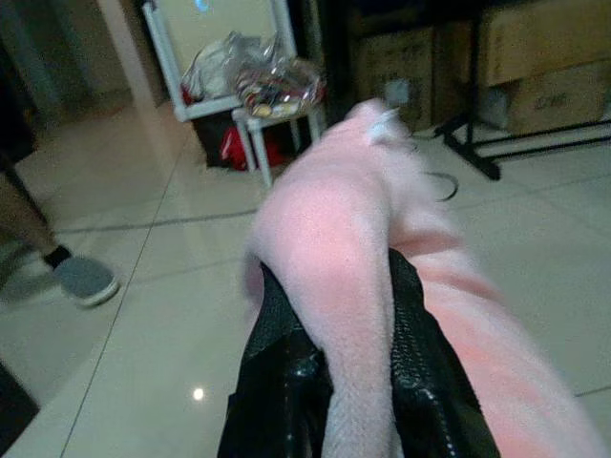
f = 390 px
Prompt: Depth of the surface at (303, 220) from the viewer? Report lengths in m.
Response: ~0.073m.

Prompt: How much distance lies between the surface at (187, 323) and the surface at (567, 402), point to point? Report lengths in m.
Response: ~0.806m.

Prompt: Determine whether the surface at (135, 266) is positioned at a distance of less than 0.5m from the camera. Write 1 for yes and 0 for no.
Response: 0

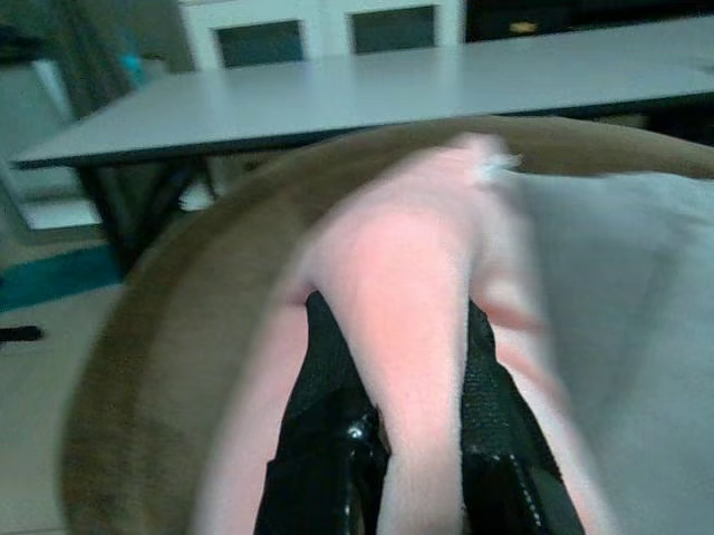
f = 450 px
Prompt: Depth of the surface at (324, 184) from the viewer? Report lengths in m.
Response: ~0.517m.

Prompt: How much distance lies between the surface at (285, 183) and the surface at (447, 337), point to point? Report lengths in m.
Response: ~0.478m.

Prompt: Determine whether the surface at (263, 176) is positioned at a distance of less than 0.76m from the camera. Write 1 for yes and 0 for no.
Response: 1

